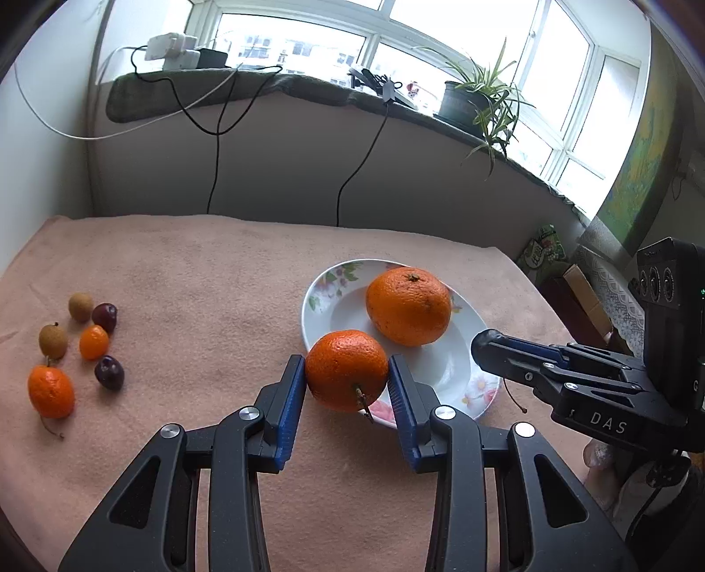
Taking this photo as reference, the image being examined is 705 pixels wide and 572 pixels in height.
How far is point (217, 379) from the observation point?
166mm

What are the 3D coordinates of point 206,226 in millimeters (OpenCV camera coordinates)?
(-165, -78, 282)

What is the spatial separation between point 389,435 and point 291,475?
72mm

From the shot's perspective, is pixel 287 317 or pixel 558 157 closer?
pixel 287 317

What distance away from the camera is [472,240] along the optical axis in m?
0.67

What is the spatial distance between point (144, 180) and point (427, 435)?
51.6 centimetres

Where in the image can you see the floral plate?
[322, 304]

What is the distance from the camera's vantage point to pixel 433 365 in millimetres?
224

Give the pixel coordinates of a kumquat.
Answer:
[94, 342]

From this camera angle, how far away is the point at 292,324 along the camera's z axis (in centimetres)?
22.1

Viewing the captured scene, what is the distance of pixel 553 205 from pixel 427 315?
82.5 cm

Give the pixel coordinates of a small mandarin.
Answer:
[51,392]

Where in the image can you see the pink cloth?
[198, 273]

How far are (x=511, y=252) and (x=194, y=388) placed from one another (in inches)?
35.89

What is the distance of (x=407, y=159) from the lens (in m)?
0.46

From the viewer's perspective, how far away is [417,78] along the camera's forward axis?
3.128 ft

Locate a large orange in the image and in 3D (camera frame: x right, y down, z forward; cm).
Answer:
(408, 306), at (4.5, 1.0, 19.8)

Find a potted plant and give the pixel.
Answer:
[467,104]

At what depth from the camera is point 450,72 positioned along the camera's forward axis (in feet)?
3.08

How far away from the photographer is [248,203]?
43.2 cm

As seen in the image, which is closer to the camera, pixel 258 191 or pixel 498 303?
pixel 498 303

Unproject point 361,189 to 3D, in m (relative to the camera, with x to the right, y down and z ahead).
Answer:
(0.026, -0.191, 0.478)
